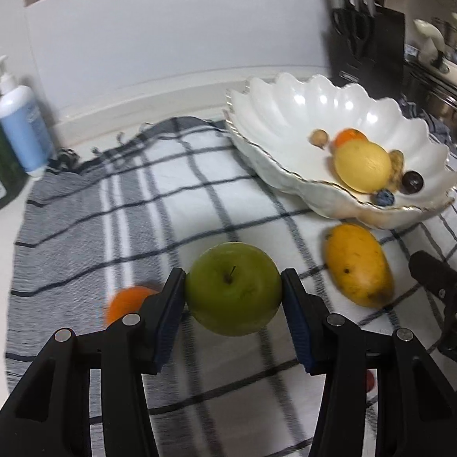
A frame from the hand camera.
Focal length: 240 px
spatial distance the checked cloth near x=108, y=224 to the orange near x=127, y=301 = 108mm
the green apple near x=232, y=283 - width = 44mm
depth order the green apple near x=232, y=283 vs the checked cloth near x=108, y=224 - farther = the checked cloth
